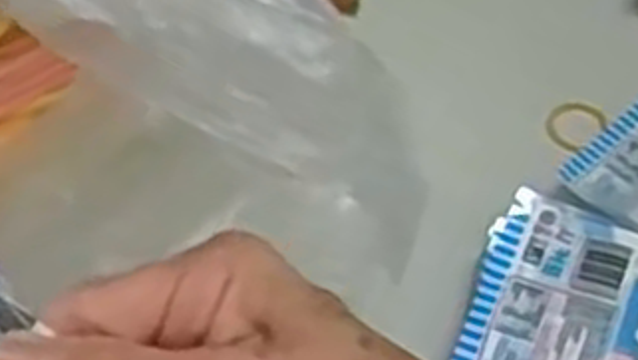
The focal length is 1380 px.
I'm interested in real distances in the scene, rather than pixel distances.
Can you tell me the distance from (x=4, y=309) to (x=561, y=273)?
177 mm

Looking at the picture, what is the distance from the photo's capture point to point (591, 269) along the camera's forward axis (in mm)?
429

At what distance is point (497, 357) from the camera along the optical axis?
41.5 cm

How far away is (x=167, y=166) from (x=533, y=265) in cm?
11.8

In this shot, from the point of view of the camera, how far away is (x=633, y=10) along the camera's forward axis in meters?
0.504

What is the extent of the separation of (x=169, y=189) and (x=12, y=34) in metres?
0.096

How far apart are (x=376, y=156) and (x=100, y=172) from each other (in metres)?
0.109

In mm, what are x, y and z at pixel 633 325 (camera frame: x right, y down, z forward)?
(96, 45, 419)

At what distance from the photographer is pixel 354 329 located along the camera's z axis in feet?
1.110

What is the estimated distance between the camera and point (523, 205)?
44.5 centimetres

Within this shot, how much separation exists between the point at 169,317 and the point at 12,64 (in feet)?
0.575

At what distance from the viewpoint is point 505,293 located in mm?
426

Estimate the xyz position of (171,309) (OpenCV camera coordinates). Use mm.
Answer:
(-36, 32, 345)

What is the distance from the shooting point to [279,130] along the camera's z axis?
35.7 cm

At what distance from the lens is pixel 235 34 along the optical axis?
12.66 inches

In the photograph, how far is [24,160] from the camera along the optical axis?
1.477ft

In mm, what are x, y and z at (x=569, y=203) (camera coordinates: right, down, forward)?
(81, 8, 445)
